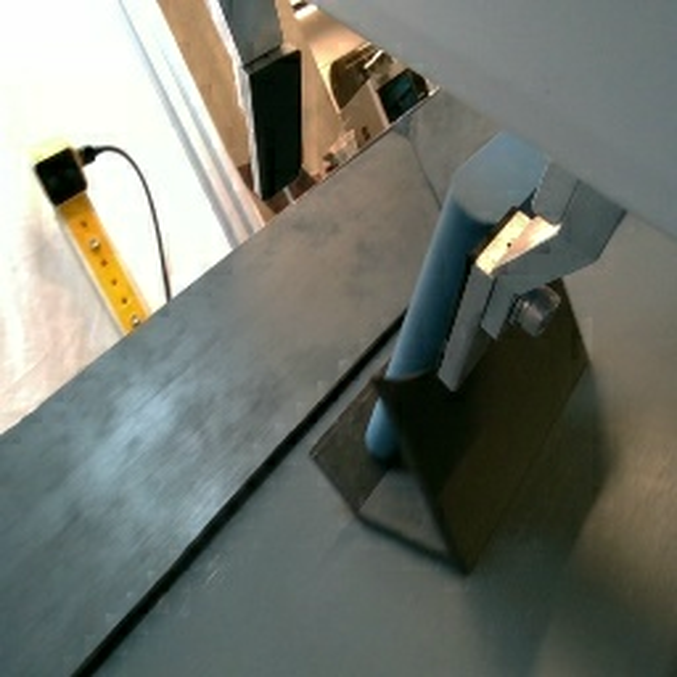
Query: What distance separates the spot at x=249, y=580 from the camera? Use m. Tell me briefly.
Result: That's 0.263 m.
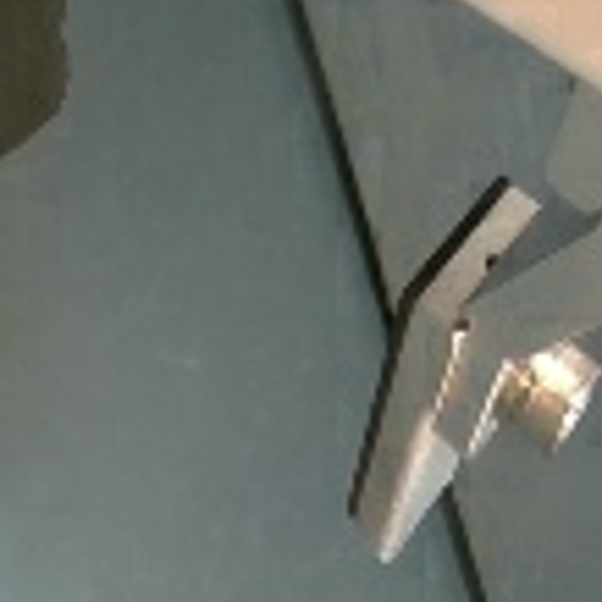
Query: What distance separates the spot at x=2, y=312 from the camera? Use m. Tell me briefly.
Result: That's 0.235 m.
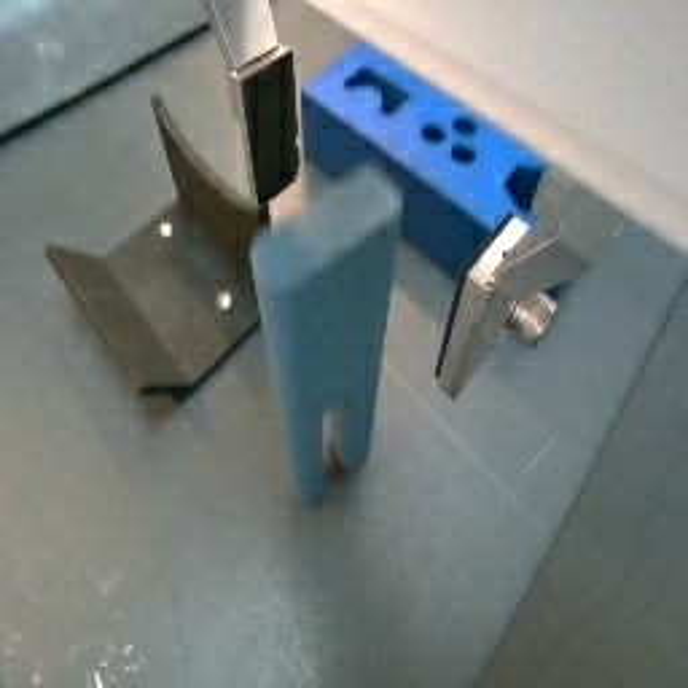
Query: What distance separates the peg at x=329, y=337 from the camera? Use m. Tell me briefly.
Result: That's 0.153 m.
